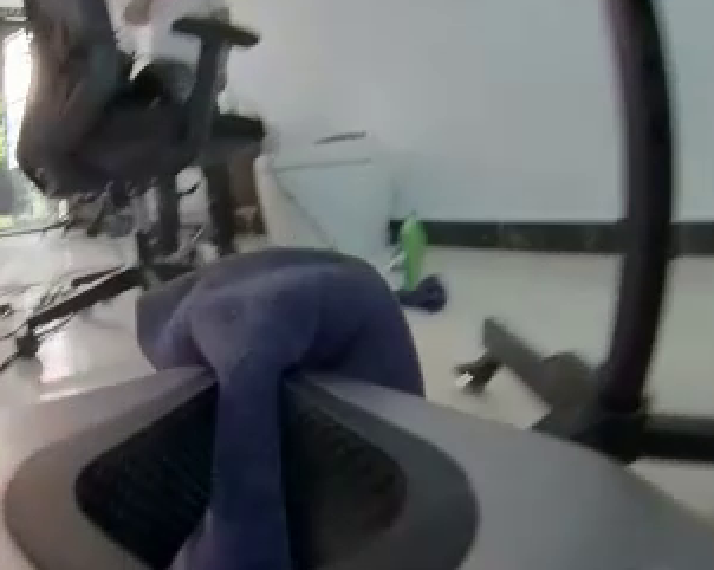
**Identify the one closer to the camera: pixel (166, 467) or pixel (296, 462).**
pixel (166, 467)

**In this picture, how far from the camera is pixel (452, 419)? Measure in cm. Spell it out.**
eight centimetres

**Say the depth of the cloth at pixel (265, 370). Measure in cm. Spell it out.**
ten centimetres

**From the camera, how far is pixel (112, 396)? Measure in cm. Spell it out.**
seven centimetres

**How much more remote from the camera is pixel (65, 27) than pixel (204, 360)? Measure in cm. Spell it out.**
thirty-three centimetres

